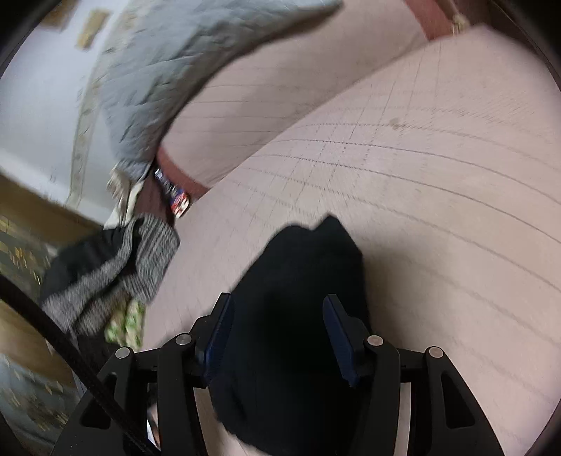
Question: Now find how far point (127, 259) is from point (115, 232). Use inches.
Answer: 4.0 in

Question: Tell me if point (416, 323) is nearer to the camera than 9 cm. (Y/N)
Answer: N

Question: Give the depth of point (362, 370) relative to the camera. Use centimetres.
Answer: 6.4 cm

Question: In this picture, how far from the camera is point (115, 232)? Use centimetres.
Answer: 52.0 cm

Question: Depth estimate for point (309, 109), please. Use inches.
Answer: 13.7 in

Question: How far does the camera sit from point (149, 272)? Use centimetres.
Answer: 52.6 cm

